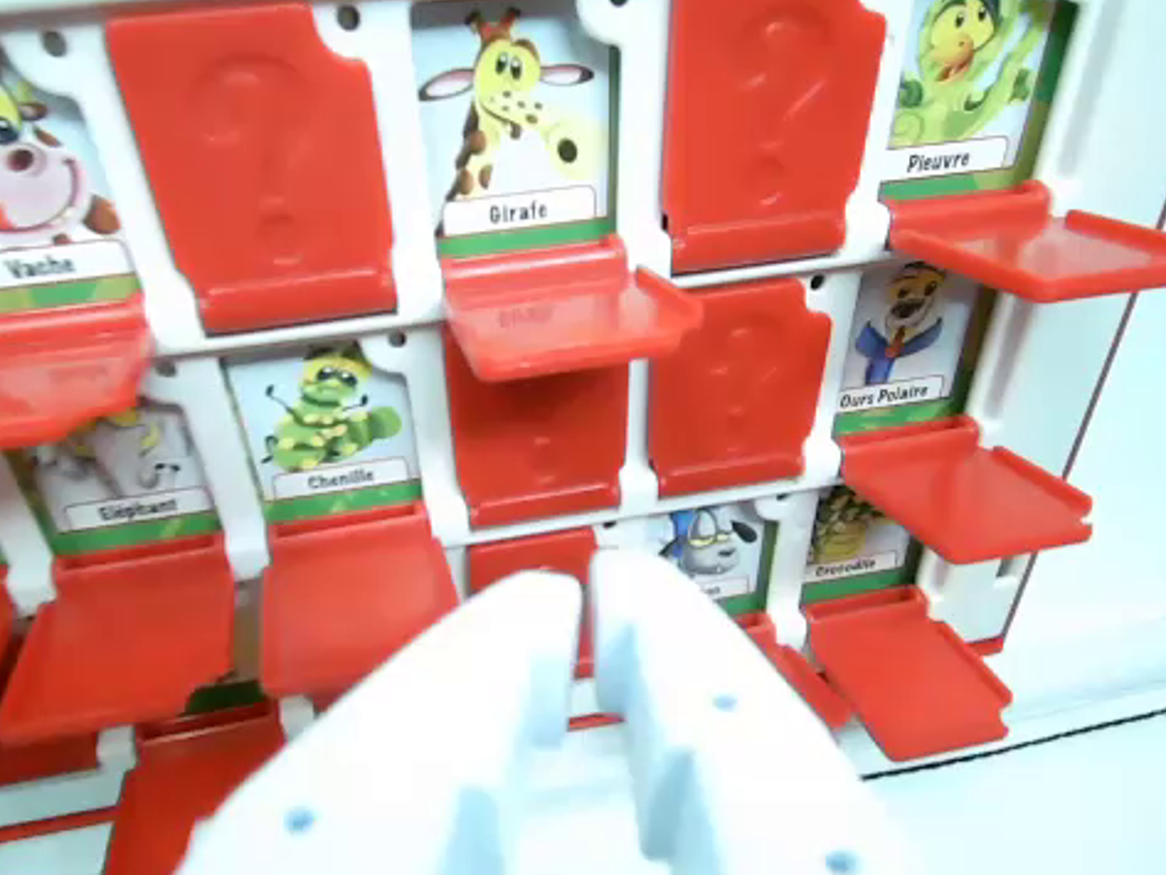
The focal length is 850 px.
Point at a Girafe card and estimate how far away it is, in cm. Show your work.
Location: (516, 82)
Endpoints: (424, 132), (615, 110)
Span in pixels = sqrt((615 - 424)^2 + (132 - 110)^2) = 192 px
Physical span: about 2.5 cm
Distance = focal length * physical span / span in pixels = 850 * 2.5 / 192 = 11.1 cm
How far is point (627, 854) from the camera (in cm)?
18.7
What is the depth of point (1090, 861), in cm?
19.5
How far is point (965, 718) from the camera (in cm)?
14.9
